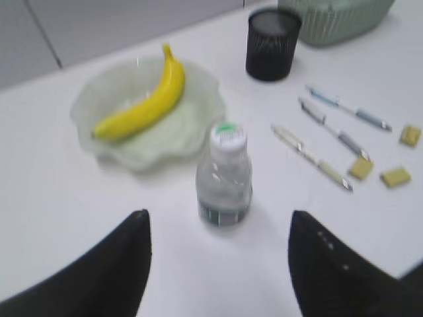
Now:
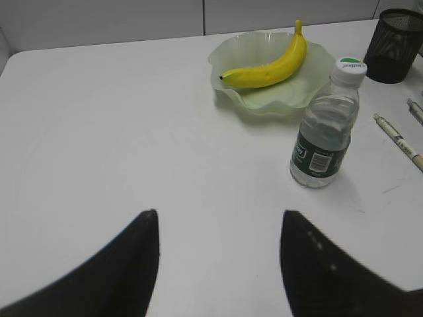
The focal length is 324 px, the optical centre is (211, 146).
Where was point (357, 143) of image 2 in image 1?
[262, 166]
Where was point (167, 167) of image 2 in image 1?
hidden
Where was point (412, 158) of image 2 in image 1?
[317, 166]
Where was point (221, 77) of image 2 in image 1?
[92, 135]
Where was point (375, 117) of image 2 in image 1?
[272, 129]
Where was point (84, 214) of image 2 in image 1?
out of view
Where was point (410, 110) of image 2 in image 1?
[302, 109]
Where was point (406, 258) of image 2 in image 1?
hidden
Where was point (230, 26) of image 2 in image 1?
[93, 50]
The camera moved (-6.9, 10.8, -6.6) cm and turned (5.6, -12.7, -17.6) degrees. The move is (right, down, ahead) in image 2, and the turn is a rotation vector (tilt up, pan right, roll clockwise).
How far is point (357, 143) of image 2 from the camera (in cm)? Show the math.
Same point in image 1: (262, 166)
Lens distortion: small
Corrected for the turn = (262, 166) rotated by (-5.6, 12.7, 17.6) degrees = (325, 227)
Disparity in y = 227 − 143 = 84 px
Pixels from centre = 227 − 146 = 81 px
Depth = (focal length × move down − pixels from centre × move ahead) / disparity = (324 × 10.8 − 81 × (-6.6)) / 84 = (3499.2 − (-534.6)) / 84 = 4033.8 / 84 = 48.0 cm
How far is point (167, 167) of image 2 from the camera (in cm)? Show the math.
Same point in image 1: hidden, so can't triangulate
Estimated depth ≈ 45.0 cm
